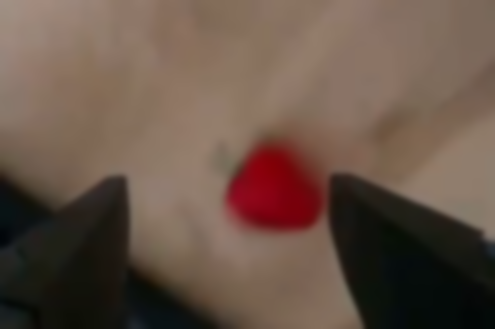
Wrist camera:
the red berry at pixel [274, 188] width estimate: 3.3 cm
